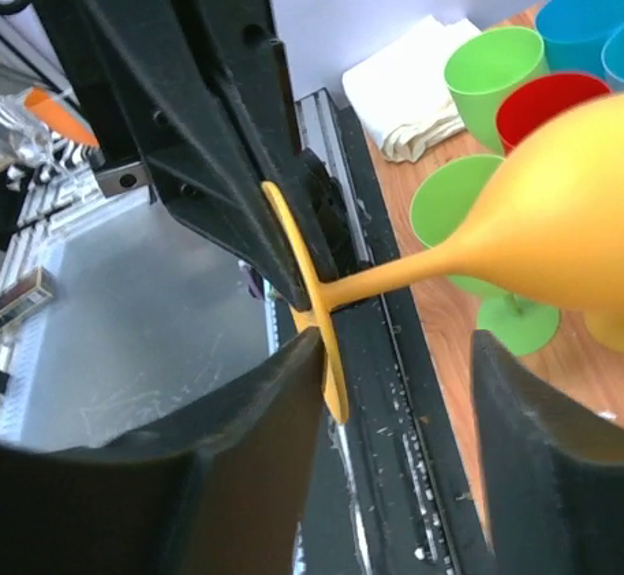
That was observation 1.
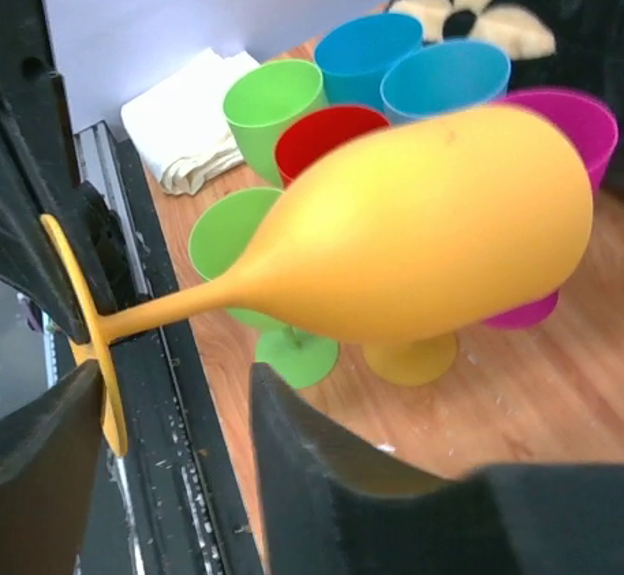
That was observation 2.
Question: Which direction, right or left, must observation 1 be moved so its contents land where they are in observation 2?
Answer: left

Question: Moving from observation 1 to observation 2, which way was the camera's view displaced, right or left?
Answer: right

